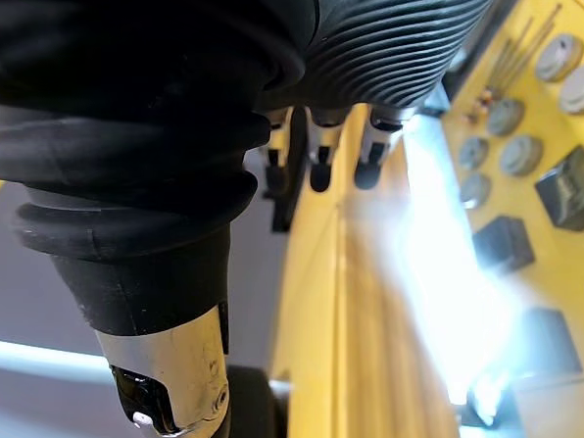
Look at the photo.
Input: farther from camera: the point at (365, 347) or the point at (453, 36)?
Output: the point at (365, 347)
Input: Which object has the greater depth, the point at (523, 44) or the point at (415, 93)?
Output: the point at (523, 44)
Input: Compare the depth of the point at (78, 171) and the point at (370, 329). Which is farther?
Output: the point at (370, 329)
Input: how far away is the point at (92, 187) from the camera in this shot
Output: 4.7 cm
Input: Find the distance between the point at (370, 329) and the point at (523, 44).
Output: 83.3 cm
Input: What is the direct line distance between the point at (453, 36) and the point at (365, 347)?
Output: 14.1 cm
